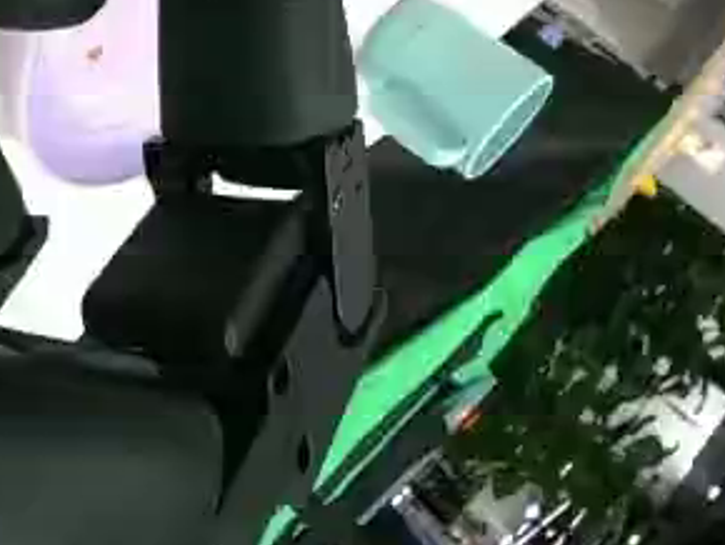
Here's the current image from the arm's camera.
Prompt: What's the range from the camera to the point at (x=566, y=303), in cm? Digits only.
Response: 419.5

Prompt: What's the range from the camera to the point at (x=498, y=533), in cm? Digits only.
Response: 444.7

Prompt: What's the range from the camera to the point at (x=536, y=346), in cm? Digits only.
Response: 427.4

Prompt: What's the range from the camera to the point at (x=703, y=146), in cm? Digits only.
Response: 249.5

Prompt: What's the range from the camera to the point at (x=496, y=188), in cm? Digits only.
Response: 115.5

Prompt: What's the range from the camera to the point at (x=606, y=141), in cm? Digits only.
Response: 123.1

